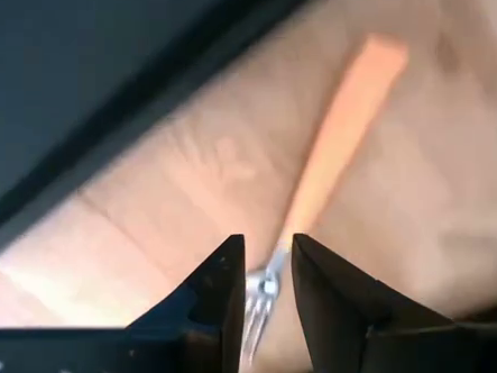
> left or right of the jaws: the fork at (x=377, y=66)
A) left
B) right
B) right
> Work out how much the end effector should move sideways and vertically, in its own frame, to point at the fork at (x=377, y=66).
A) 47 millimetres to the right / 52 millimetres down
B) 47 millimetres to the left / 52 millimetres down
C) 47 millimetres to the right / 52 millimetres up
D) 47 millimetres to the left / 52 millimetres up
C) 47 millimetres to the right / 52 millimetres up
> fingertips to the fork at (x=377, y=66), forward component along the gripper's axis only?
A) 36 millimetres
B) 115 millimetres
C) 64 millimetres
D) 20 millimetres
C) 64 millimetres
